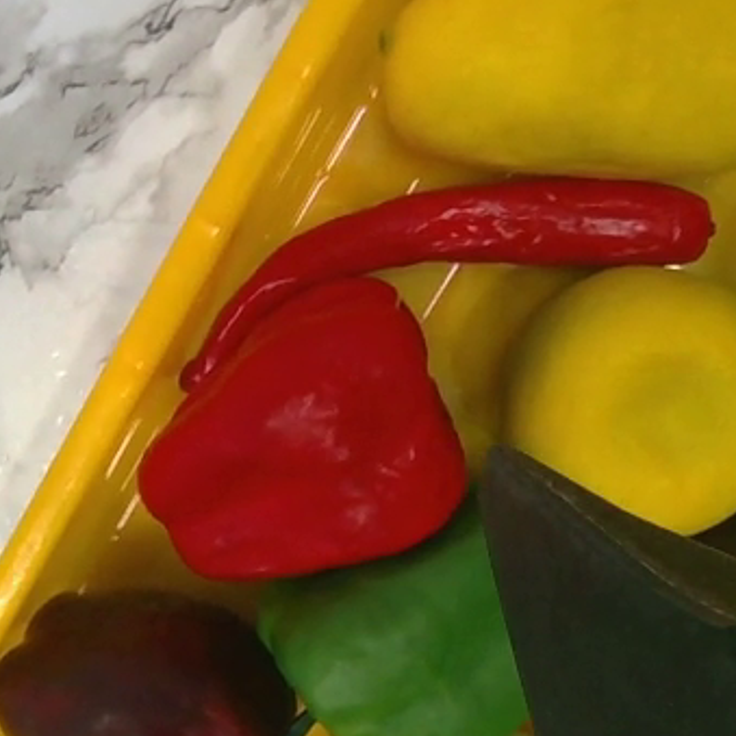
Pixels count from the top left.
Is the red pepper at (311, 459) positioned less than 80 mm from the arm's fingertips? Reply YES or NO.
YES
